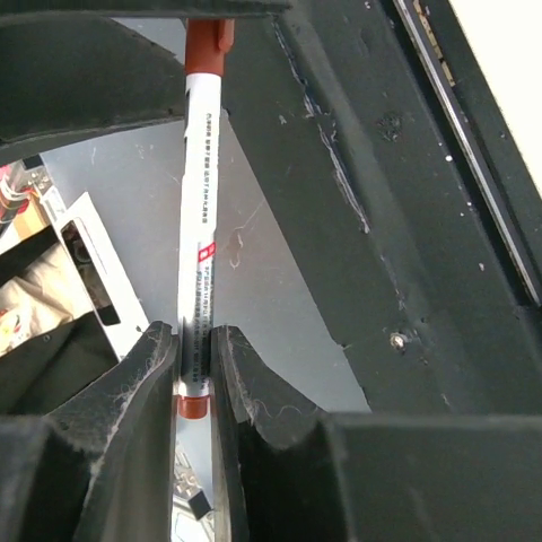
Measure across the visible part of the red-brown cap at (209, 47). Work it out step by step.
Actual size ≈ 1.3 cm
Edge pixels: (185, 47), (230, 47)
Size in the image = 230 - 185 = 45 px
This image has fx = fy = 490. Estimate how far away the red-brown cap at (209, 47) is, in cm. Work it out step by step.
Distance = focal length · actual size / size in the image = 490 · 1.3 / 45 = 14.2 cm
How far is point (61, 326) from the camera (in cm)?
93.7
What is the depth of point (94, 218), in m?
0.60
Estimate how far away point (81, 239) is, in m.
0.65
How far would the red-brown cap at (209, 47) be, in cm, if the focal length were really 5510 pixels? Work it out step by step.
Distance = focal length · actual size / size in the image = 5510 · 1.3 / 45 = 159.2 cm
